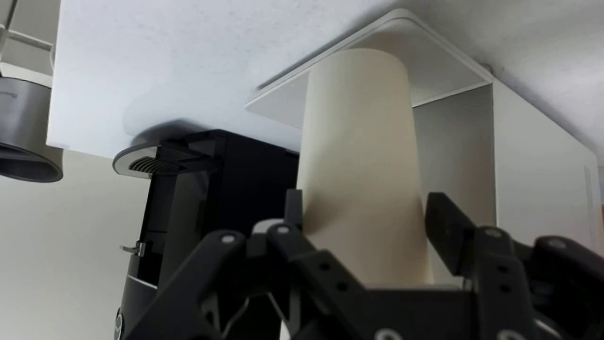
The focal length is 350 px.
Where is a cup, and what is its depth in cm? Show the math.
Position in the image: (363, 156)
Endpoints: (297, 177), (418, 163)
Span in pixels = sqrt((418 - 297)**2 + (177 - 163)**2) = 122 px
True span ~ 6.3 cm
Depth = focal length * true span / span in pixels = 350 * 6.3 / 122 = 18.1 cm
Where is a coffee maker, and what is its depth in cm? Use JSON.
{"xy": [247, 179], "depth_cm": 47.1}
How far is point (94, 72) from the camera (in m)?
0.33
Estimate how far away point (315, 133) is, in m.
0.18
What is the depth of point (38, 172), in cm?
72.0
